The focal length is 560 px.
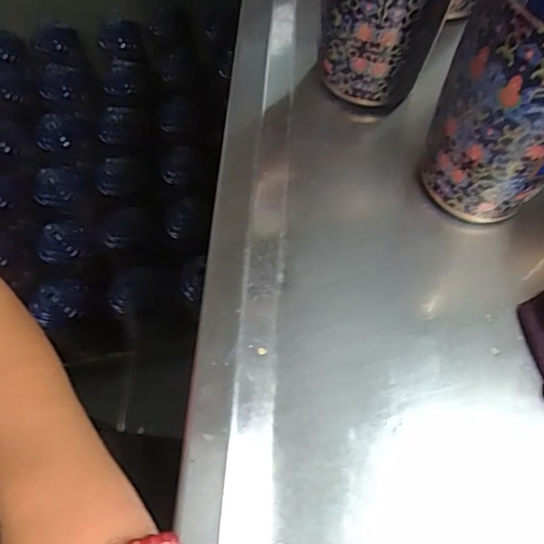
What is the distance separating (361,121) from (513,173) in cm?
13.9

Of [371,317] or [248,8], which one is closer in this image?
[371,317]

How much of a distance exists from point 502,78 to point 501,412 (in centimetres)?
17.8

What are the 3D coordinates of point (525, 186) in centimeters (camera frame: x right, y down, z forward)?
(14.5, -4.9, 30.8)

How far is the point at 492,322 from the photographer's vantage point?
0.329 meters

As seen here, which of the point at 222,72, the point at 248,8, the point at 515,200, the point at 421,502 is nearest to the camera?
the point at 421,502

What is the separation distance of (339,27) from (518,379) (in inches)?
9.34

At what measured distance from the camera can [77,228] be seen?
85.6cm

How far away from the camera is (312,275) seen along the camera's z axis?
338 mm

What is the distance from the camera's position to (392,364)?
12.32 inches

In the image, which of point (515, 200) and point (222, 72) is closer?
point (515, 200)

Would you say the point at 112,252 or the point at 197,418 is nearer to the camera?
the point at 197,418

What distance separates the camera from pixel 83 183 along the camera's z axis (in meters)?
0.885

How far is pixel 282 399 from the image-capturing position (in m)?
0.305

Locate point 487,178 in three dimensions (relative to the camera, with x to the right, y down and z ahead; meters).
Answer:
(0.122, -0.053, 0.305)

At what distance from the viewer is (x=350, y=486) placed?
291 millimetres

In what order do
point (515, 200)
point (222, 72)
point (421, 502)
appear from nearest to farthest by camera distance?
point (421, 502) < point (515, 200) < point (222, 72)

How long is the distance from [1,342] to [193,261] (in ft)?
1.732

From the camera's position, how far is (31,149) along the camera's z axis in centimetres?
92.2

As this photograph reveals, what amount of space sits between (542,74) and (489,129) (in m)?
0.043

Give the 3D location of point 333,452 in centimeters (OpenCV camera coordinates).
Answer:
(3.3, 9.4, 29.6)

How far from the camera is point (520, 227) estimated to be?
35.9 cm

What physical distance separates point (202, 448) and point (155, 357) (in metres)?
0.600
